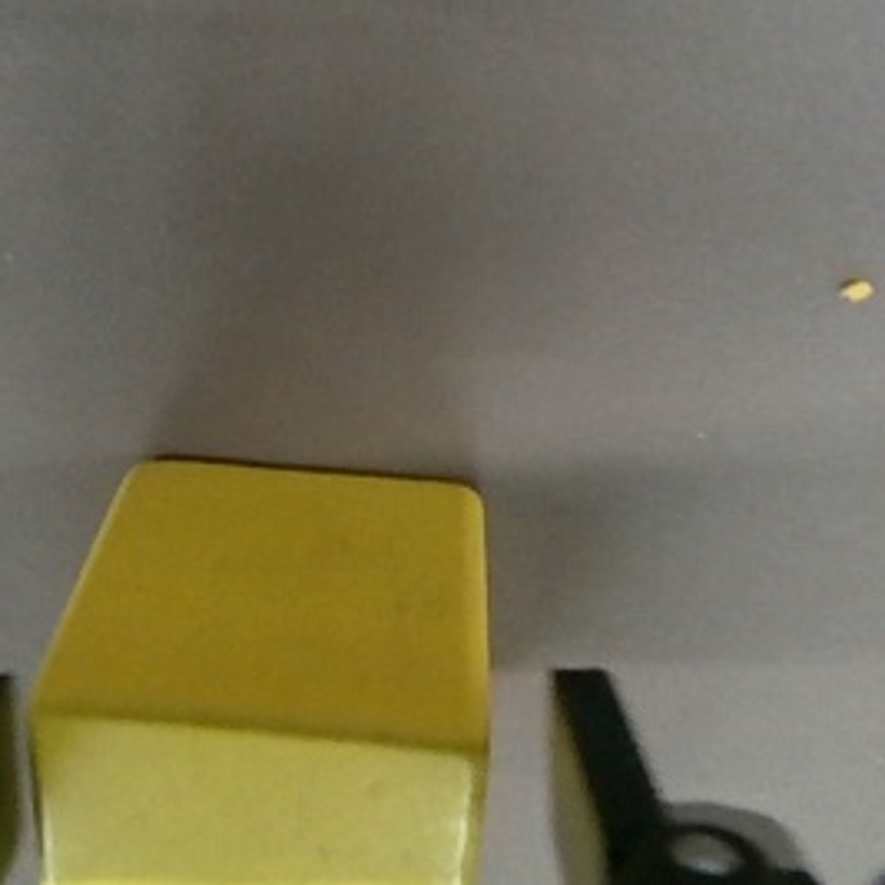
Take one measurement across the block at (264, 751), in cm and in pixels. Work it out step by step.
Actual span ≈ 4.8 cm
Edges: (32, 733), (485, 769)
Span in pixels = √((485 − 32)² + (769 − 733)²) = 454 px
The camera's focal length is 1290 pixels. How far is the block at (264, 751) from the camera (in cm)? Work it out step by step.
Distance from the camera = focal length × actual span / span in pixels = 1290 × 4.8 / 454 = 13.6 cm
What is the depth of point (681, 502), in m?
0.173
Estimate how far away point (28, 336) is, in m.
0.170
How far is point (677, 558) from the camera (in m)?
0.176
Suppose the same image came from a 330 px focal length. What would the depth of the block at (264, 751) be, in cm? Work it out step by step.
Distance from the camera = focal length × actual span / span in pixels = 330 × 4.8 / 454 = 3.5 cm
